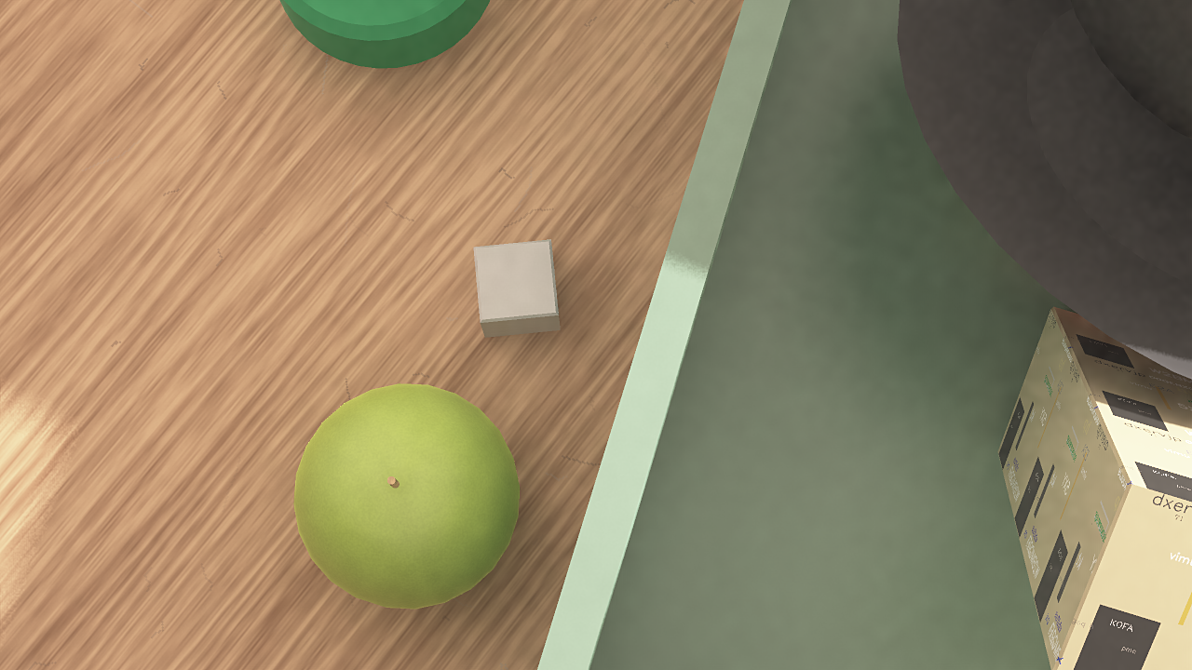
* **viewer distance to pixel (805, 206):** 23.4 in
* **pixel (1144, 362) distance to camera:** 20.4 in
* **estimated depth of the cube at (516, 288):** 22.2 in
